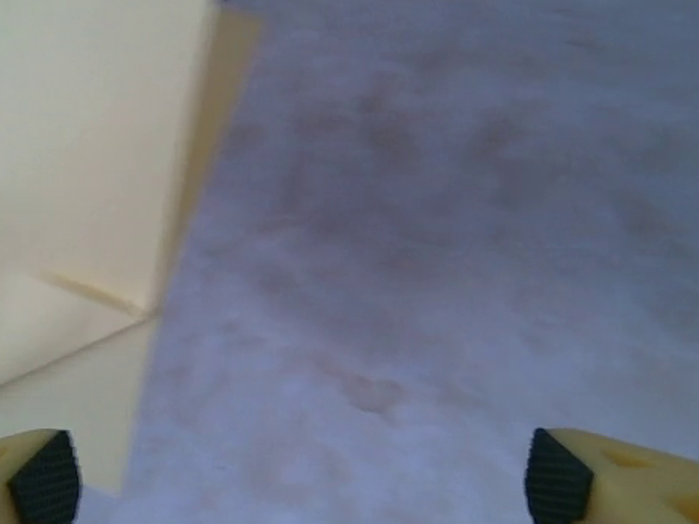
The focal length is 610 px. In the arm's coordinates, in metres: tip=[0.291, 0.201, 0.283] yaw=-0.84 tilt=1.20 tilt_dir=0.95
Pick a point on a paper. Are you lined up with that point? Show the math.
Paper: at (73, 88)
Spot straight below the gripper: below the picture
Offset right in the picture: about -0.067 m
Offset up in the picture: about 0.116 m
Picture right, in the arm's axes = (cos(yaw), sin(yaw)) = (cos(-0.84), sin(-0.84)) = (0.667, -0.745)
Picture up, in the arm's axes = (-sin(yaw), cos(yaw)) = (0.745, 0.667)
Move = offset right * picture right + offset up * picture up = -0.067 * (0.667, -0.745) + 0.116 * (0.745, 0.667) = (0.042, 0.127) m
Goal = tip + move = (0.291, 0.201) + (0.042, 0.127) = (0.333, 0.328) m
Length of the move = sqrt(0.042^2 + 0.127^2) = 0.134 m
Lined up (within 0.02 m)? 0.134 >= 0.02, so no
